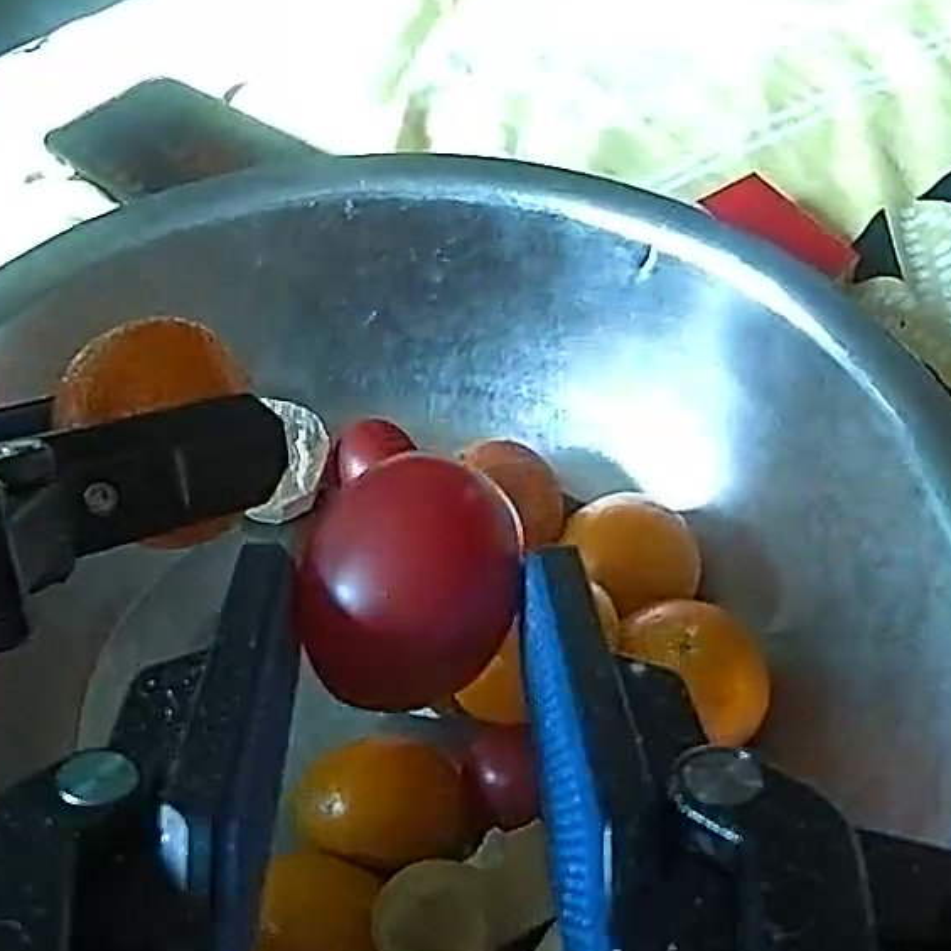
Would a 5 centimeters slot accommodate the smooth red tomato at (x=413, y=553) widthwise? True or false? True
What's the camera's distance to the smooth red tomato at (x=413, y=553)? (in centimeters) 11.2
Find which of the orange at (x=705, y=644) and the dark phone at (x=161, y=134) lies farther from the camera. dark phone
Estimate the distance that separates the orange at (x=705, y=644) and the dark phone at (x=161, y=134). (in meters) 0.352
